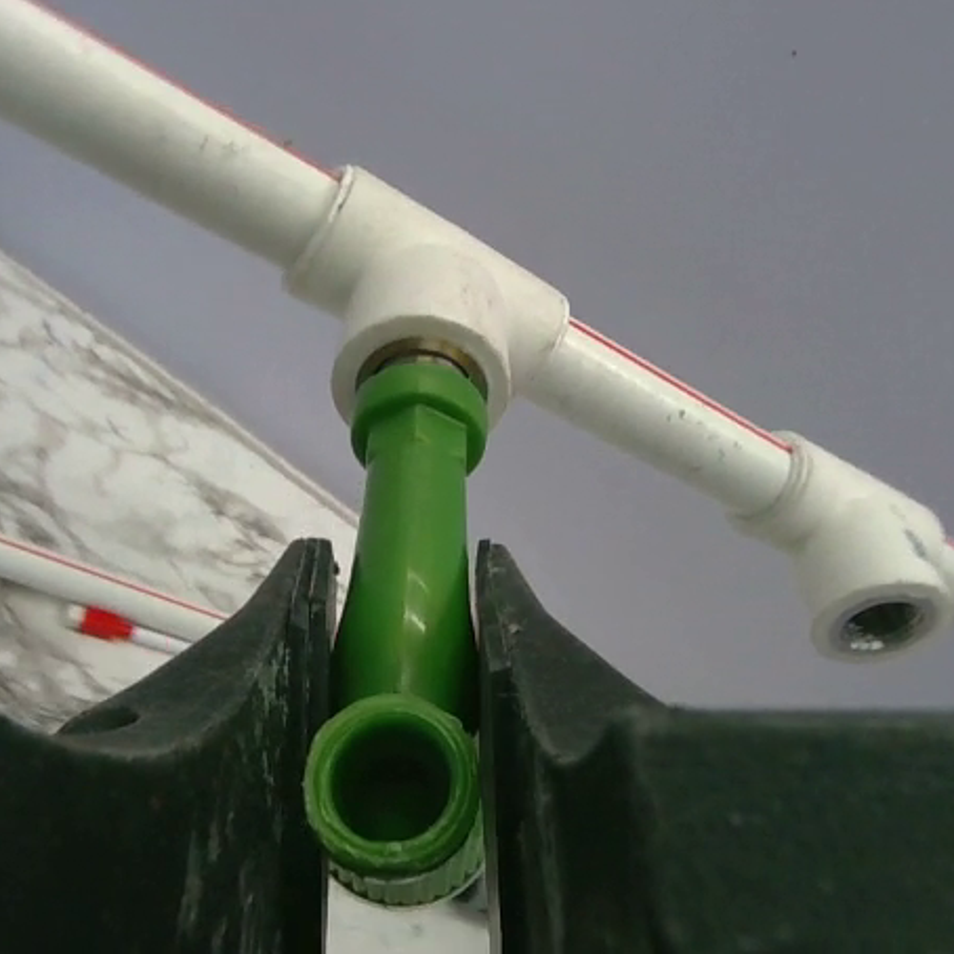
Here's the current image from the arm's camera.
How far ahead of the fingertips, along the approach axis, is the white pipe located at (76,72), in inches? Looks like 3.3 in.
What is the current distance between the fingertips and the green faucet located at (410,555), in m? Distance is 0.022 m.
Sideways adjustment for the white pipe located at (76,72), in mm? For the white pipe located at (76,72): 67 mm to the left.
